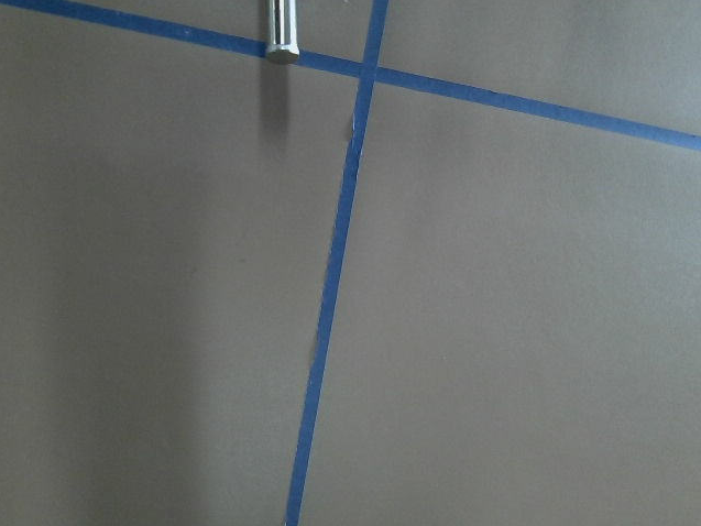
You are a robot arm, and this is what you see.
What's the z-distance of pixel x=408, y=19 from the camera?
Around 34.0 cm.
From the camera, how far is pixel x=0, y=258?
Around 32.0 cm.
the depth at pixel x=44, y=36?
Around 31.1 cm.
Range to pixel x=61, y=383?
Around 33.2 cm.
